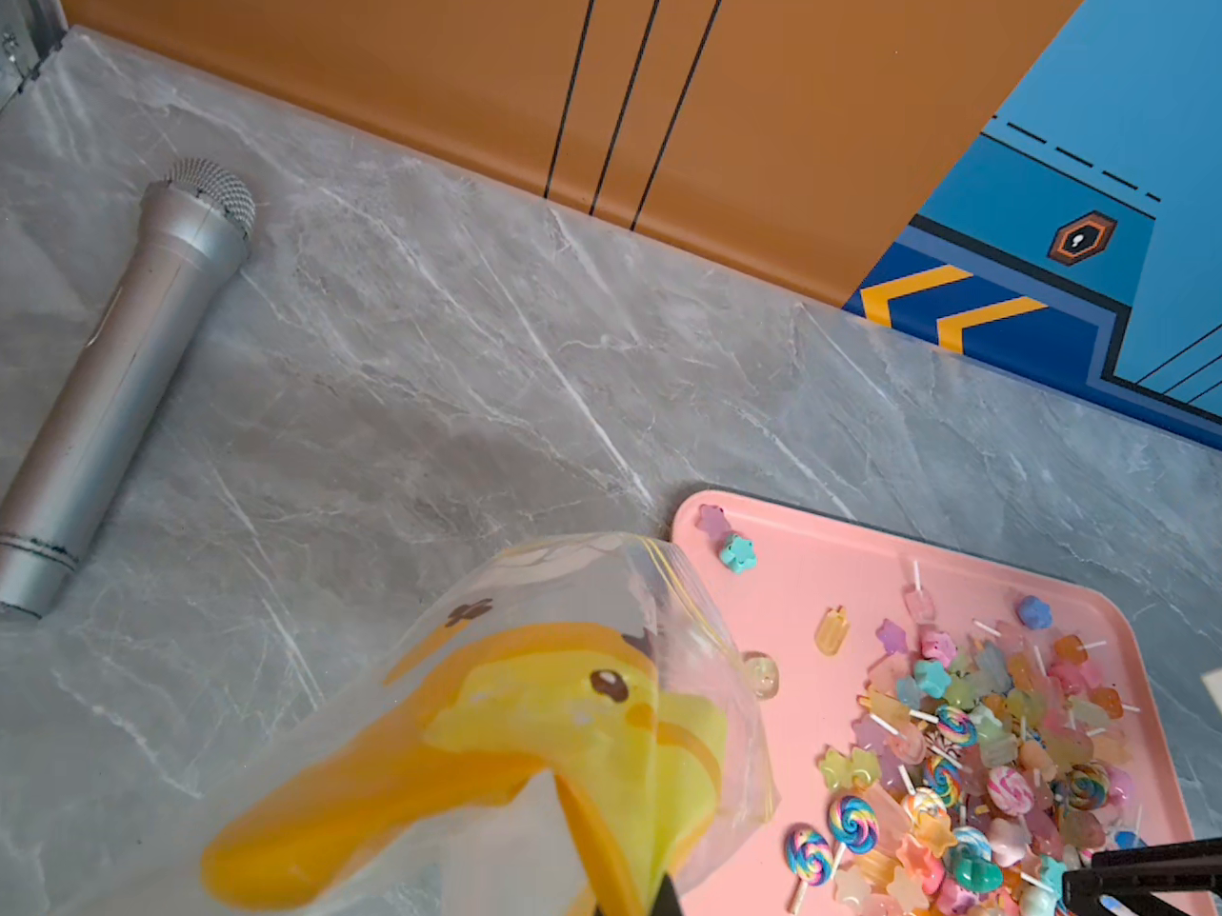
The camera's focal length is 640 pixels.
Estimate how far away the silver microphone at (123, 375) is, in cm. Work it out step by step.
Physical span ≈ 22.4 cm
Opposite edges: (14, 609), (222, 167)
Span in the image = √((222 − 14)² + (609 − 167)²) = 488 px
Distance = focal length × physical span ÷ span in the image = 640 × 22.4 ÷ 488 = 29.4 cm
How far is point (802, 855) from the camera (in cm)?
33.6
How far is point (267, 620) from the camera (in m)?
0.298
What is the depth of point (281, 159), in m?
0.407
